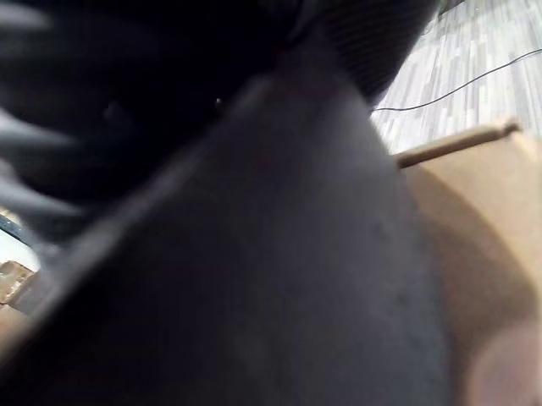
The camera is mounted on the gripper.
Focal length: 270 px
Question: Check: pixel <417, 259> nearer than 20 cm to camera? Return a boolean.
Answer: true

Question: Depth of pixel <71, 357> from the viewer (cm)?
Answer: 4.9 cm

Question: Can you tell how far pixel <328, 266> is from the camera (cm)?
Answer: 7.0 cm

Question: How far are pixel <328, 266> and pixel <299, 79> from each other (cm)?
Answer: 4.9 cm

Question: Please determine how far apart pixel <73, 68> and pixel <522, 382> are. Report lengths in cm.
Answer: 14.8 cm

